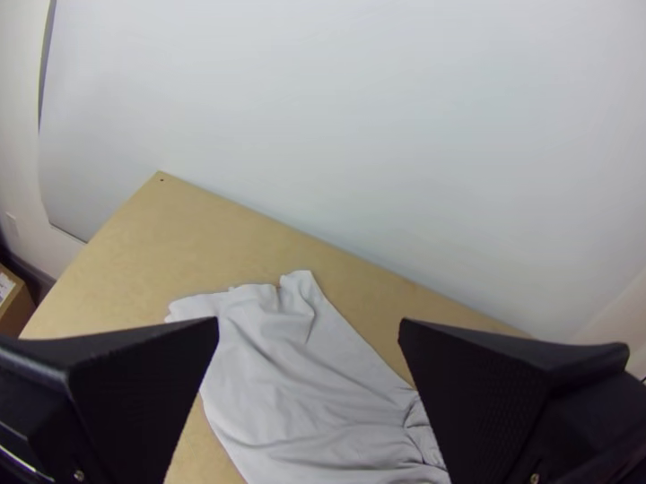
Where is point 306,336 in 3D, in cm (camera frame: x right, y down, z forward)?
(-2.5, 14.5, 45.9)

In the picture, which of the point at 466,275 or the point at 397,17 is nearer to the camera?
the point at 397,17

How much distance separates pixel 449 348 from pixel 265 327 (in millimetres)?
387

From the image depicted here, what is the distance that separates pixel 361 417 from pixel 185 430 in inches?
9.59

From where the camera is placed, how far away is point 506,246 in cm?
64.4

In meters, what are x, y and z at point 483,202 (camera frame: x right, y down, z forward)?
(0.328, -0.082, 0.573)

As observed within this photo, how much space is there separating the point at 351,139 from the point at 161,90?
35.9 cm

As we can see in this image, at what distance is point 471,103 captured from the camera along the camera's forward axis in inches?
17.61

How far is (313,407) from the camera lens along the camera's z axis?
378 mm

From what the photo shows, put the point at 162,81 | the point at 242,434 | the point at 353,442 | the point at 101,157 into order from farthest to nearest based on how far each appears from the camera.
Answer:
1. the point at 101,157
2. the point at 162,81
3. the point at 353,442
4. the point at 242,434

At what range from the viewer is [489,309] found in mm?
790

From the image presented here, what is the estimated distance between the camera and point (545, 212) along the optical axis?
571 millimetres

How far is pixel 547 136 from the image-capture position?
45.9cm

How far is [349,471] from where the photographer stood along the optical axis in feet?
1.070

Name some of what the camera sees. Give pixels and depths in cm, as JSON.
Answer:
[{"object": "shirt", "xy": [283, 385], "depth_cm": 38.2}]

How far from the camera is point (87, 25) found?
1.158 ft

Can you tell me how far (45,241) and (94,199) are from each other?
436 mm

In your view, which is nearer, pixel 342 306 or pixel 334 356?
pixel 334 356
